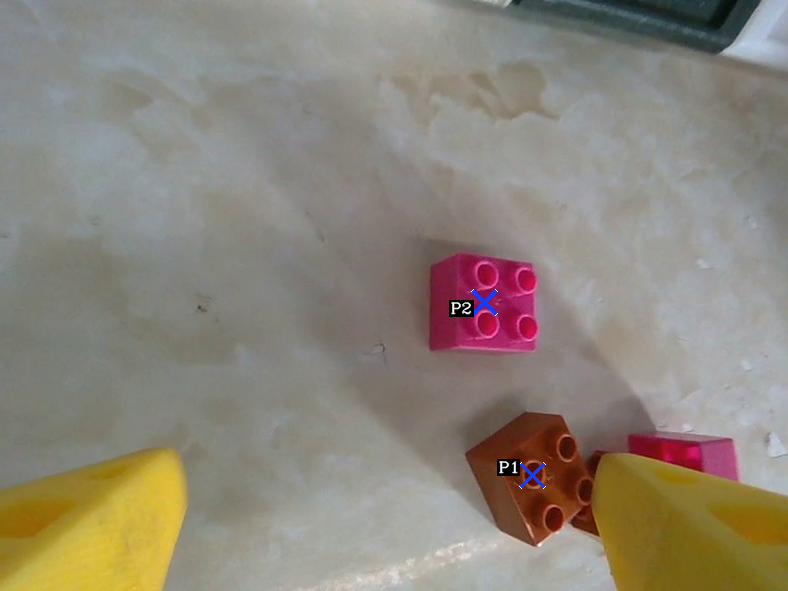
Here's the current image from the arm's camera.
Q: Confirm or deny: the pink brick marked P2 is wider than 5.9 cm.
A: Nope
